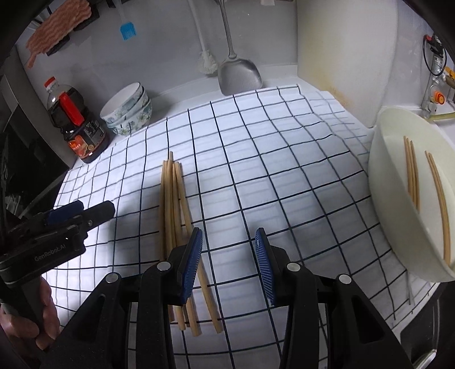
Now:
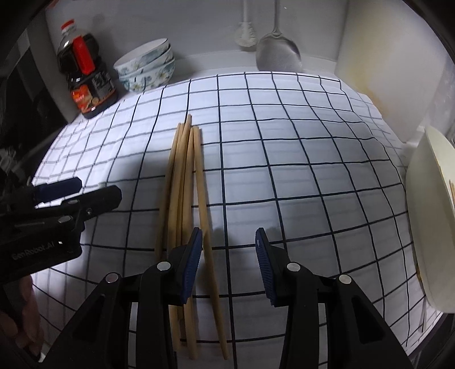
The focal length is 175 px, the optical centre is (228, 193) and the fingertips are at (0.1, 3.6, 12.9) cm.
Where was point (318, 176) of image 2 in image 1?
[277, 184]
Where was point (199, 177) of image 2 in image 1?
[184, 203]
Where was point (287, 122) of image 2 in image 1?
[249, 142]
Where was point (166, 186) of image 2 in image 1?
[161, 213]
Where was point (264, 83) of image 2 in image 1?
[228, 108]
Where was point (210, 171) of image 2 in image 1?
[191, 196]
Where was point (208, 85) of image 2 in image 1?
[181, 121]
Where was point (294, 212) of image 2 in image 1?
[259, 217]
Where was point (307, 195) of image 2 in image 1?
[266, 201]
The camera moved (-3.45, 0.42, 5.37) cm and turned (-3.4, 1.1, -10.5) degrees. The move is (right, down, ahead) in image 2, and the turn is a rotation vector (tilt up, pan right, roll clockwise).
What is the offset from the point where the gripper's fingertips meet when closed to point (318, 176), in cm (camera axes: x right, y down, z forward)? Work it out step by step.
In image 1: (277, 184)
Lens distortion: too large to triangulate
Depth ≈ 16.5 cm
Right of the camera ≈ 9.4 cm
Down from the camera ≈ -1.7 cm
Offset = (right, down, depth) − fingertips = (9.4, -1.7, 16.5) − (0.1, 3.6, 12.9) = (9.3, -5.3, 3.6) cm
Is that point where the fingertips would close? no
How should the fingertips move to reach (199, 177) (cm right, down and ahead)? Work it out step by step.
In image 1: (184, 203)
Lens distortion: too large to triangulate
Depth ≈ 16.8 cm
Right of the camera = (x − centre x) × depth / focal length = (199 − 228) × 16.8 / 175 = -2.8 cm
Down from the camera = (y − centre y) × depth / focal length = (177 − 193) × 16.8 / 175 = -1.5 cm
Offset = (right, down, depth) − fingertips = (-2.8, -1.5, 16.8) − (0.1, 3.6, 12.9) = (-2.9, -5.1, 3.9) cm
Is that point where the fingertips would close? no
